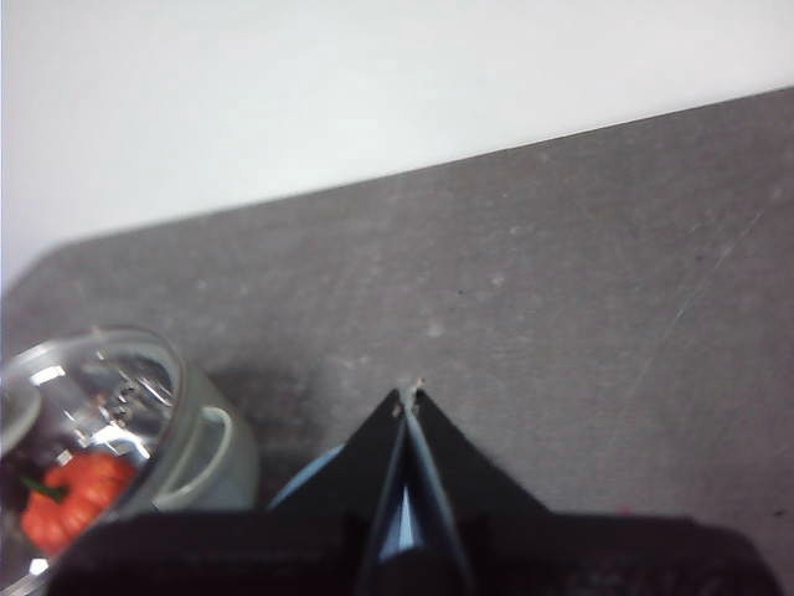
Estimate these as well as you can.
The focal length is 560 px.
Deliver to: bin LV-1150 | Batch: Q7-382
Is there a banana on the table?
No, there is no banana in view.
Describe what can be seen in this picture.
A dark gripper points over a grey-brown surface, with a pale pot with a clear lid and a small red-orange pumpkin at the left, and part of something blue behind the gripper.
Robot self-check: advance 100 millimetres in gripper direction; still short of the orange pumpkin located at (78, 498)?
Yep.
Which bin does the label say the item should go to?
Bin LV-1150
